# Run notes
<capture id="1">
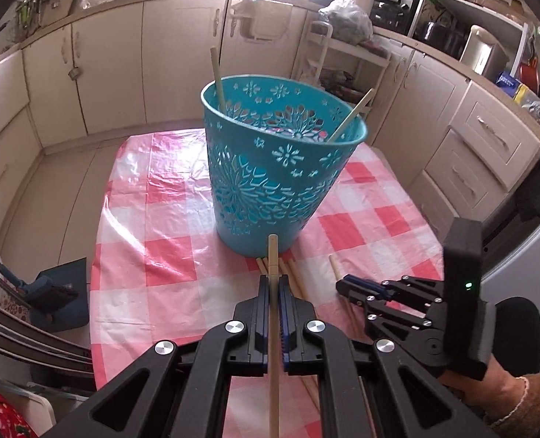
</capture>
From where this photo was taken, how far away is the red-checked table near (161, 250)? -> 227 mm
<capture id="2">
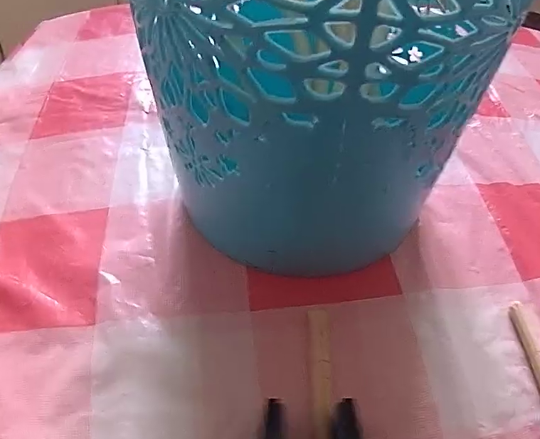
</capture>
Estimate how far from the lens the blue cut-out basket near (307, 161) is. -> 110 mm
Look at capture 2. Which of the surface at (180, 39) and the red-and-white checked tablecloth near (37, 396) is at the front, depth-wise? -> The surface at (180, 39)
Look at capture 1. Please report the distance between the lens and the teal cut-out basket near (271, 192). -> 158 mm
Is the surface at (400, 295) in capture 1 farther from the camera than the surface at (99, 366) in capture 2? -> Yes
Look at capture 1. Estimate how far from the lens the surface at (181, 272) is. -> 218 mm
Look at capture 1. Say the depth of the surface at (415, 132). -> 774 mm
